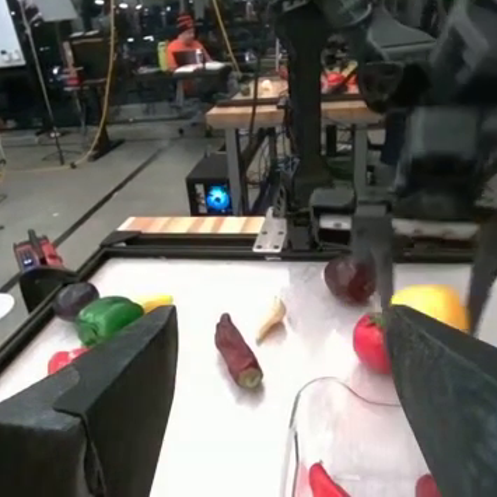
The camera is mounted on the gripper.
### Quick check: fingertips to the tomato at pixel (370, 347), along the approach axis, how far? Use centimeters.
34.6 centimetres

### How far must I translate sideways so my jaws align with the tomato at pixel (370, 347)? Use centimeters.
13.5 centimetres to the right

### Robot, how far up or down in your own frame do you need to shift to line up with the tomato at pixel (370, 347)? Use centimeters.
22.3 centimetres down

